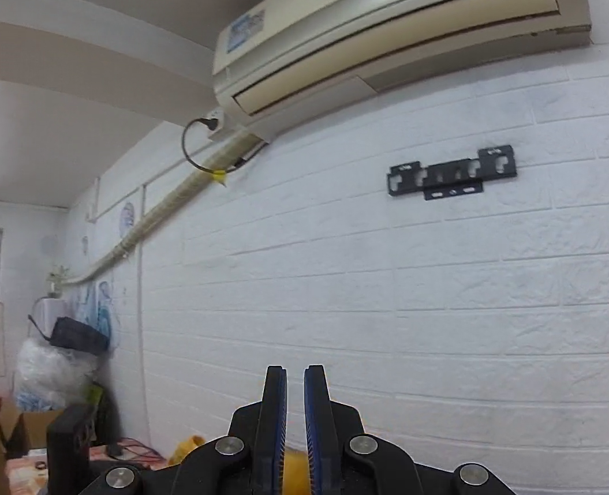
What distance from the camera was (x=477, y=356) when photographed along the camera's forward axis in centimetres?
51.5

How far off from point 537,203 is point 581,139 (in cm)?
14.3

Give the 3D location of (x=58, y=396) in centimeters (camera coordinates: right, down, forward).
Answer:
(-110.6, 63.5, 120.9)

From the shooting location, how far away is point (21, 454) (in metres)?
0.944

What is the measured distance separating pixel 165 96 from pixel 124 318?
0.933 metres

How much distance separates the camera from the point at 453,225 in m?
0.573

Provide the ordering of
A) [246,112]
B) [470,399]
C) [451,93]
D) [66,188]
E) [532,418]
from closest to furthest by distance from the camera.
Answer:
[532,418] < [470,399] < [451,93] < [246,112] < [66,188]

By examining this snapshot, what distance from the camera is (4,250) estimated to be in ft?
6.217

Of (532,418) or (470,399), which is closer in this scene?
(532,418)

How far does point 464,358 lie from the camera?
0.529 m

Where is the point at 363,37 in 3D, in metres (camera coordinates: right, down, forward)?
(0.105, -0.375, 0.548)

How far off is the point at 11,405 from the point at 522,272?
1923mm

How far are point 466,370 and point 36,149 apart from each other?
1.954 m

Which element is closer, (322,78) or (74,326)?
(322,78)

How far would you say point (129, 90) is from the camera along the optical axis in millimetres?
881

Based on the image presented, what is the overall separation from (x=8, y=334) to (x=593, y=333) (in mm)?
2929

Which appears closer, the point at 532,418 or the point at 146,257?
the point at 532,418

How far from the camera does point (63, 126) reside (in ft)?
4.067

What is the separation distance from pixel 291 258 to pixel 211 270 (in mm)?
304

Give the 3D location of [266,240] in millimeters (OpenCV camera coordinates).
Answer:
(-90, -18, 856)

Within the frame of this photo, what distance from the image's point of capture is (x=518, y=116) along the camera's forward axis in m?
0.508

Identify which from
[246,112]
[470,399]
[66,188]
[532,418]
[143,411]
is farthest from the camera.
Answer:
[66,188]

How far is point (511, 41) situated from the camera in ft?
1.549
